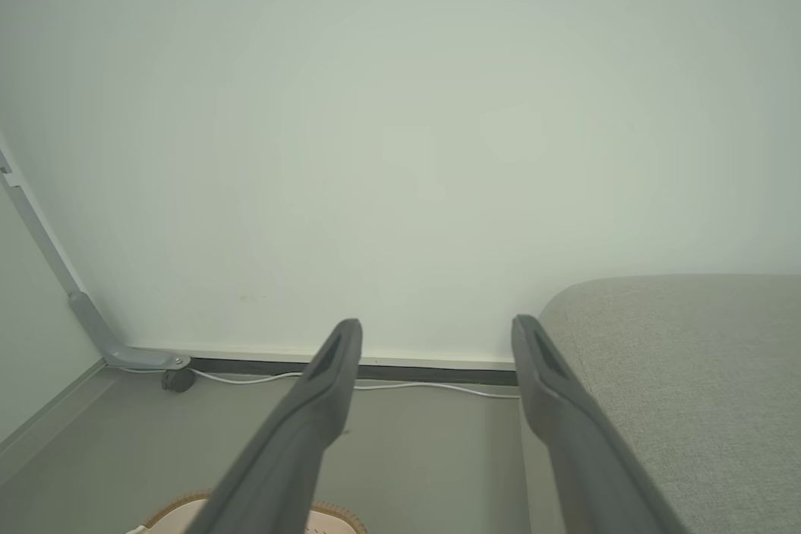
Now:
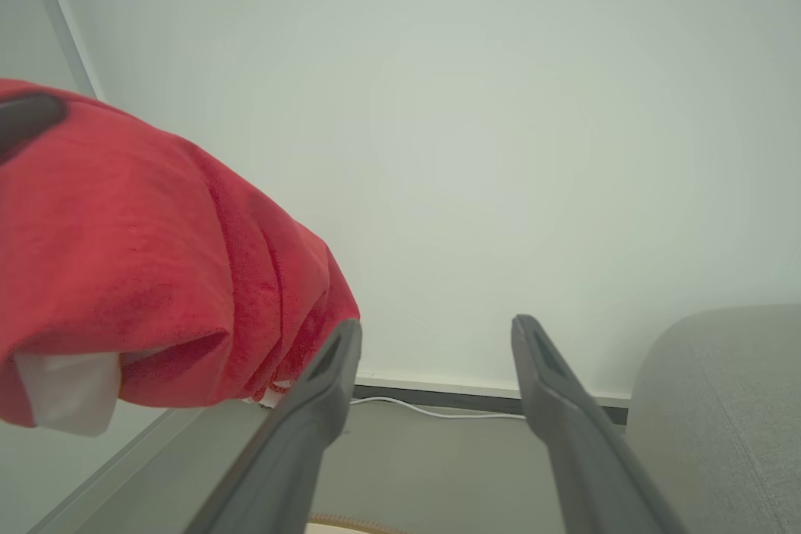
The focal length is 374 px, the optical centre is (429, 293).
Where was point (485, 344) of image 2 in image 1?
[400, 316]
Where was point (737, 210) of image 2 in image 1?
[620, 191]
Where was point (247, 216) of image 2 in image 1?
moved
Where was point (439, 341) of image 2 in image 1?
[355, 314]
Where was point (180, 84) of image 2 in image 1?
[53, 30]
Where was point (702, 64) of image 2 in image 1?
[592, 51]
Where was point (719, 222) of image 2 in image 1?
[605, 202]
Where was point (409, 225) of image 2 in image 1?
[319, 196]
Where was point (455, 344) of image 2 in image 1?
[371, 316]
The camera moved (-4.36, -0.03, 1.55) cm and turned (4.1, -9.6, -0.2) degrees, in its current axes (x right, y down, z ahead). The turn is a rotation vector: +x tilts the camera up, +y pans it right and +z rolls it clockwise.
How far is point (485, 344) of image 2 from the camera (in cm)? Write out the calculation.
Same point in image 1: (400, 316)
Lens distortion: small
With the camera's turn undone = (400, 316) rotated by (-4.1, 9.6, 0.2) degrees = (463, 343)
Shift in x = 463 − 485 = -22 px
Pixels from centre = 463 − 429 = 34 px
Depth = (focal length × move right − pixels from centre × move ahead) / shift = (374 × (-4.36) − 34 × 1.55) / (-22) = (-1630.64 − 52.7) / (-22) = -1683.34 / (-22) = 76.5 cm
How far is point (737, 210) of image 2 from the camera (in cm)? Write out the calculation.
Same point in image 1: (620, 191)
Lens distortion: too large to triangulate
Depth by eye ≈ 51.5 cm
